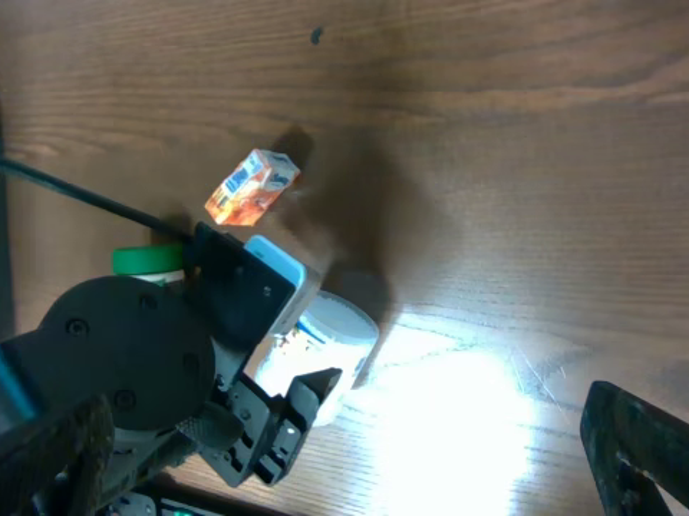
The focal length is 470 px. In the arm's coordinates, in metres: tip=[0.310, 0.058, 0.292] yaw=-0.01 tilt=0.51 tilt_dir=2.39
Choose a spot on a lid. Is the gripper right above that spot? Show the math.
Lid: at (338, 323)
Where the gripper would land: (485, 268)
Offset right in the image ≈ -0.108 m
Offset up in the image ≈ -0.045 m
Image right, in the arm's axes = (cos(yaw), sin(yaw)) = (cos(-0.01), sin(-0.01)) = (1.000, -0.010)
Image up, in the arm's axes = (-sin(yaw), cos(yaw)) = (0.010, 1.000)
Move = offset right × image right + offset up × image up = -0.108 × (1.000, -0.010) + (-0.045) × (0.010, 1.000) = (-0.108, -0.044) m
Goal = tip + move = (0.310, 0.058) + (-0.108, -0.044) = (0.202, 0.014) m
Length of the move = √((-0.108)² + (-0.044)²) = 0.117 m
Lined up (within 0.02 m)? 0.117 ≥ 0.02, so no
